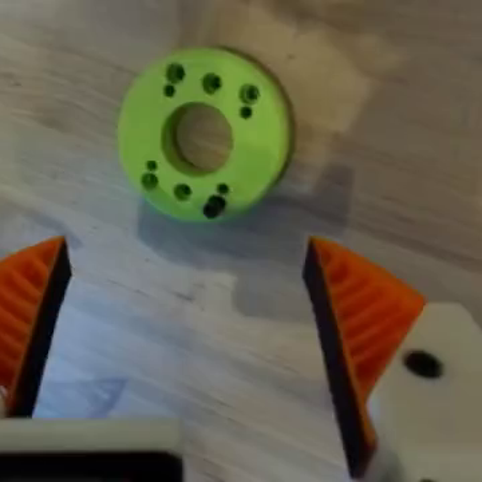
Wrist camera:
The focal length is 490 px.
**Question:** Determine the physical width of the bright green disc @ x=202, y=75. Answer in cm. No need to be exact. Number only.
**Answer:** 9

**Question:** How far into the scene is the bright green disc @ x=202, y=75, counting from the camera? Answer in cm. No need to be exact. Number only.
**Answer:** 24

